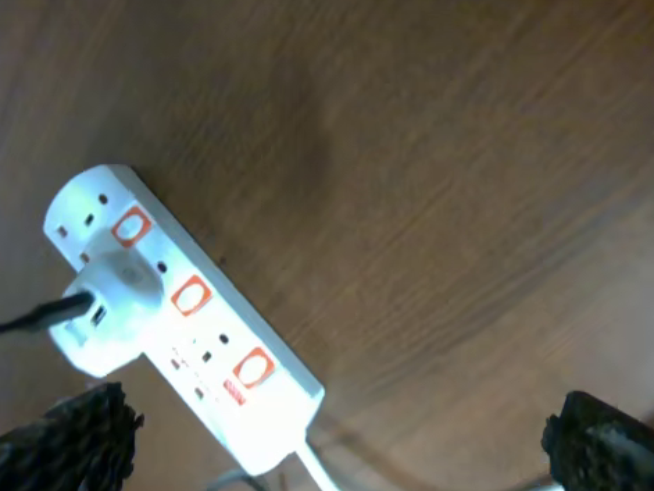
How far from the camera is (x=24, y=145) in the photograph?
1.067ft

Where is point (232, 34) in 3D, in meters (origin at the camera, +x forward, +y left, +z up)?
(0.252, 0.052, 0.118)

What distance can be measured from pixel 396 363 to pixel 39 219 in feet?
0.893

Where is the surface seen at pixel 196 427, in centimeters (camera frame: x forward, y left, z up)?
(30.9, 8.8, -12.3)

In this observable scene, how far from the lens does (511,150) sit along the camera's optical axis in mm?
208

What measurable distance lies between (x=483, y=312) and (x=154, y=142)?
0.218 meters

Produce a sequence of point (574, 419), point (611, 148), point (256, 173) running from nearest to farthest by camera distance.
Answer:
point (574, 419) < point (611, 148) < point (256, 173)

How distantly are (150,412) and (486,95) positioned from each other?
296 mm

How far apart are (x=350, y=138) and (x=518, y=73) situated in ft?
0.281

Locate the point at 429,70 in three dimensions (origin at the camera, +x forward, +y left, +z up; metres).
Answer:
(0.215, -0.050, 0.085)

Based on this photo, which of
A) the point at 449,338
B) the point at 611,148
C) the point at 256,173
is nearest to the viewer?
the point at 611,148

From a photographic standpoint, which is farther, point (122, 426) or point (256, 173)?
point (256, 173)

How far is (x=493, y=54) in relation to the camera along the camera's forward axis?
204 mm

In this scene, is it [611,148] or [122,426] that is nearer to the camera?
[122,426]

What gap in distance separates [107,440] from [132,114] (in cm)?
24.4

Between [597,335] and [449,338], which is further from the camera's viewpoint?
[449,338]

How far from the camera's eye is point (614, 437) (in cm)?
7.3

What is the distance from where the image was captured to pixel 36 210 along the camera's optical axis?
0.331 meters

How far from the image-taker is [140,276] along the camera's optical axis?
248 mm

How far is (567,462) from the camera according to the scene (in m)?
0.090

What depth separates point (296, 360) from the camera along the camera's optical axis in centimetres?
26.3

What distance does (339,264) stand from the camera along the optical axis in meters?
0.250

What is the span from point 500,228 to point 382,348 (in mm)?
90
